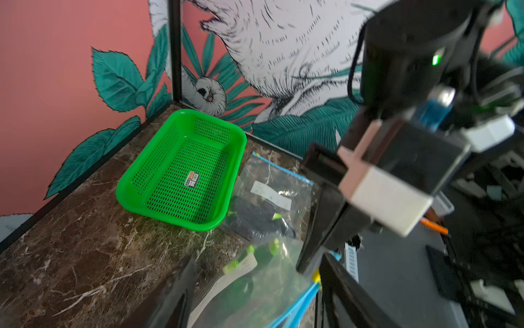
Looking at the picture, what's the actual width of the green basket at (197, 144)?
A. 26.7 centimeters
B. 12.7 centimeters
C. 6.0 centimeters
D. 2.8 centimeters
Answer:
A.
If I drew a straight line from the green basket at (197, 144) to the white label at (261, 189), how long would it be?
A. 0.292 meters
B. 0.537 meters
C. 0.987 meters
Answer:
A.
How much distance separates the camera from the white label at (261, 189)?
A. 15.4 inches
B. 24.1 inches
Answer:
B.
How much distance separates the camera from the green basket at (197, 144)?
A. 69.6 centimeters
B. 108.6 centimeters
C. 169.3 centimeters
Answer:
A.
